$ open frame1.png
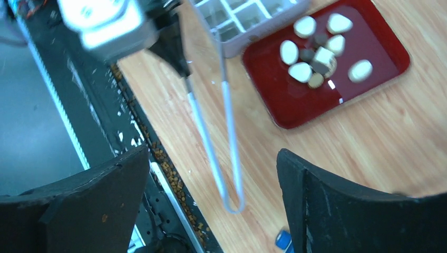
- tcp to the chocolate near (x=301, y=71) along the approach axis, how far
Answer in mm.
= 224
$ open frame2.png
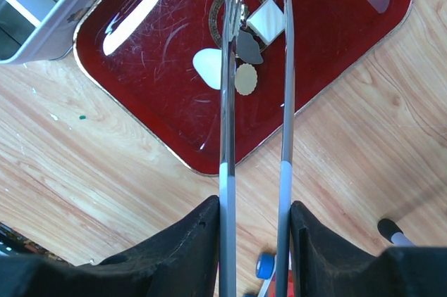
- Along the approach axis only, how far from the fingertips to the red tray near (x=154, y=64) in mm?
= 151
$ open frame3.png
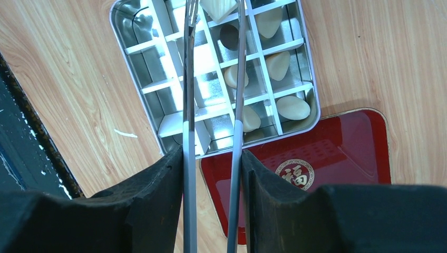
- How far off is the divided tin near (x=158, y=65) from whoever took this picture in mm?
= 284
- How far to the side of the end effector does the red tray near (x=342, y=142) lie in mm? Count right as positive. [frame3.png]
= 168
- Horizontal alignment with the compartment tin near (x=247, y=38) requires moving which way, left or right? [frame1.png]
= right
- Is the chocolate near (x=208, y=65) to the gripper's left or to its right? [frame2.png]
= left
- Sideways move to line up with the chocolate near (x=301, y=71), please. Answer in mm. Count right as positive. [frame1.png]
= 137
